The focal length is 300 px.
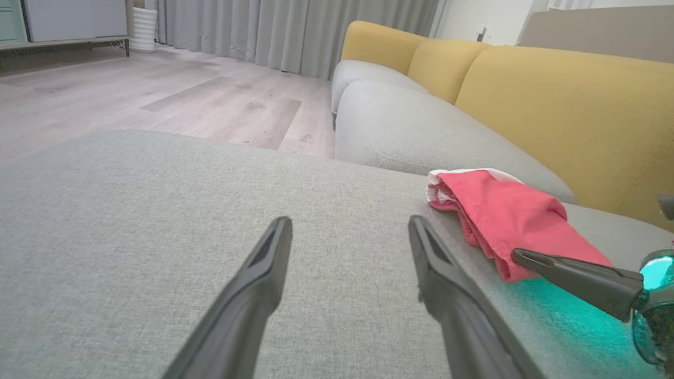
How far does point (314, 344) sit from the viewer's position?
0.583 feet

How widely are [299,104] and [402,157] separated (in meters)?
1.771

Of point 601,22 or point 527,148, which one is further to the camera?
point 601,22

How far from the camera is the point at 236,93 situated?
2.211 m

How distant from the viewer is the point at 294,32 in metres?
3.419

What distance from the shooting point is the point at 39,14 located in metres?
1.638

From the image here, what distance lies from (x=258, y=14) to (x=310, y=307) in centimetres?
382.0

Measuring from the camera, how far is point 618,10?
108.6 cm

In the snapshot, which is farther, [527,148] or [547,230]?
[527,148]

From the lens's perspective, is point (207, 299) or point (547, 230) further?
point (547, 230)

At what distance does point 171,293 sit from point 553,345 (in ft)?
0.888

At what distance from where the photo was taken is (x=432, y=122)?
0.896 meters

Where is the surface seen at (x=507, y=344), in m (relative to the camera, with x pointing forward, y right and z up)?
(0.058, 0.035, -0.032)

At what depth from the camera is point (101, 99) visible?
152.5 cm

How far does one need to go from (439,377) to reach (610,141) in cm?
84.1

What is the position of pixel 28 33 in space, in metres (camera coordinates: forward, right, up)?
(1.601, -1.676, 0.853)

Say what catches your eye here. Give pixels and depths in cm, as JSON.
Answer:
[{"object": "garment", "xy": [506, 213], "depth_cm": 28.0}]

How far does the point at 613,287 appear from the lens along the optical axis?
0.579ft
